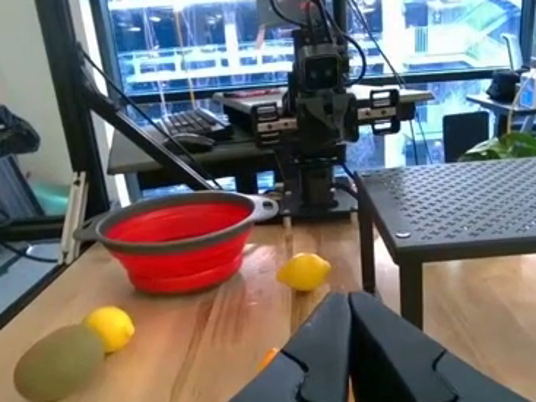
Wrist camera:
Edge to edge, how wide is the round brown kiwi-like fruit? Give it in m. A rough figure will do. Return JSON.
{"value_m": 0.05}
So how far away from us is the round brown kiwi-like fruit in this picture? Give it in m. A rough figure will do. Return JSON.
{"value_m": 0.38}
